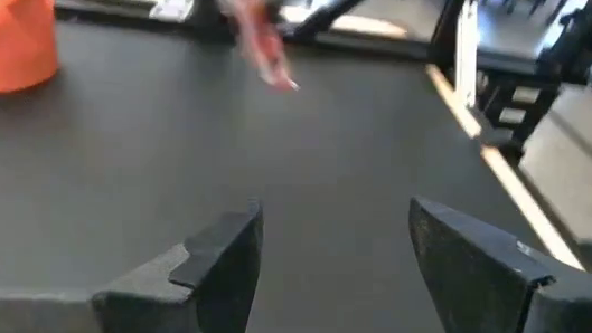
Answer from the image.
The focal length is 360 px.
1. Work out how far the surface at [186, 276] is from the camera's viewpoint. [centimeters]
About 6 centimeters from the camera.
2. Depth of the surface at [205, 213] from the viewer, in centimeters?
Approximately 28 centimeters.
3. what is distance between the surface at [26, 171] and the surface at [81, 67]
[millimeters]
Close to 174 millimeters.
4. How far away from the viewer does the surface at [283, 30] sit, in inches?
The depth is 21 inches.
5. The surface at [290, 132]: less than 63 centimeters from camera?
yep
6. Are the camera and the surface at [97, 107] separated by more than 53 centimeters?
nope
